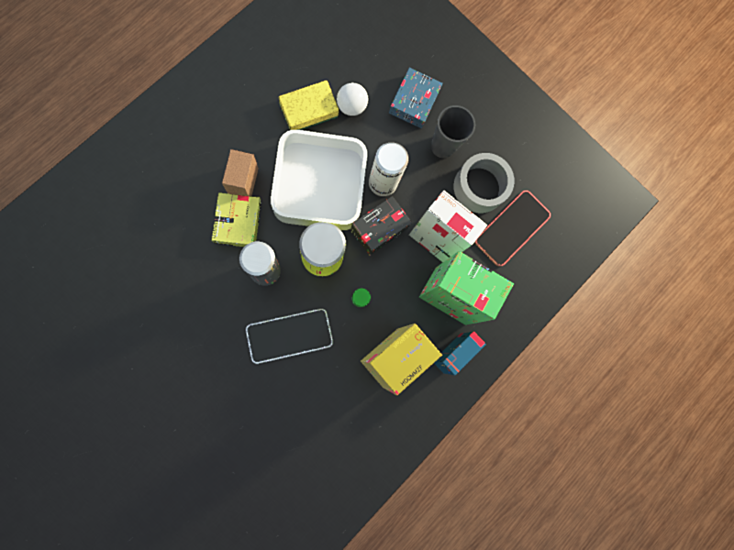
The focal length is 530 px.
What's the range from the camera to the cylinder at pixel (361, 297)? 929 millimeters.
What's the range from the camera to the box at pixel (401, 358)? 767 millimeters.
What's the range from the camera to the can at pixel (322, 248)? 850 millimeters.
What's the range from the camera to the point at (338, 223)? 922 millimeters.
